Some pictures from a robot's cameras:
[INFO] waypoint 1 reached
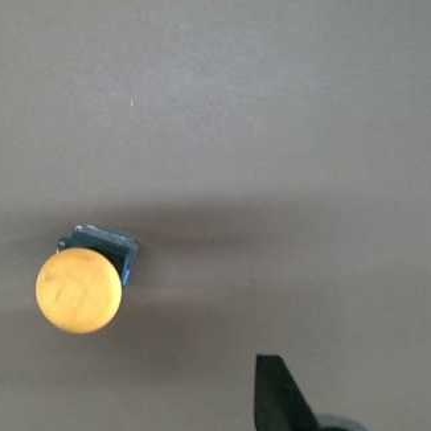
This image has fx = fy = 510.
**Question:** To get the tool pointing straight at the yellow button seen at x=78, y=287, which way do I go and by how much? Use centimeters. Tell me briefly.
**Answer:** That's 1.8 centimetres left and 0.5 centimetres up.

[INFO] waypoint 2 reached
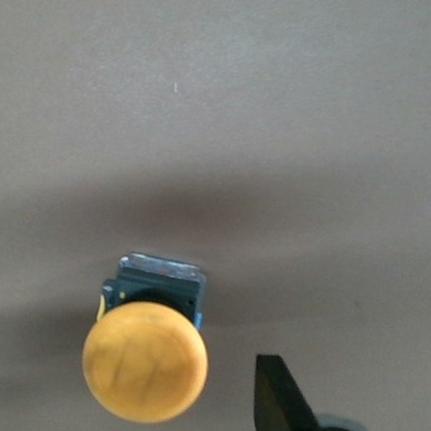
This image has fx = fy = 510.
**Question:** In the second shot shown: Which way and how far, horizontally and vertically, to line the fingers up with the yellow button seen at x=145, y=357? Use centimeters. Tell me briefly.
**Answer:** 1.2 centimetres right and 0.6 centimetres up should do it.

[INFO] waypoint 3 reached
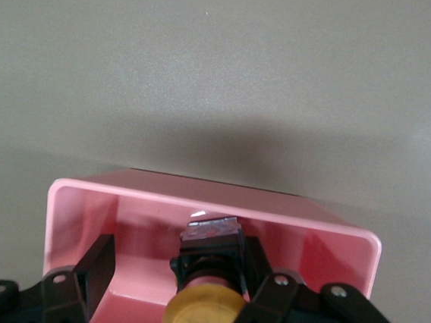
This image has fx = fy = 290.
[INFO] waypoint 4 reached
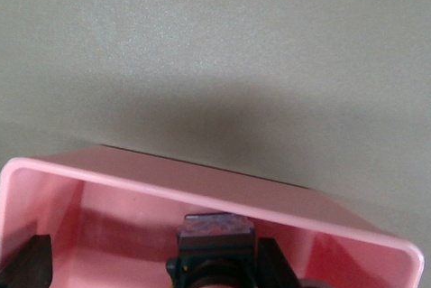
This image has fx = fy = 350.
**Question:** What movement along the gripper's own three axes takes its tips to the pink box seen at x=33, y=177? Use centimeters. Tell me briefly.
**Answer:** You'd move 4.6 centimetres left, 4.1 centimetres up and 2.6 centimetres back.

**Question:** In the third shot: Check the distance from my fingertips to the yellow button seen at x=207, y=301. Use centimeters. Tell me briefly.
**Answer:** Looks like 5.4 centimetres.

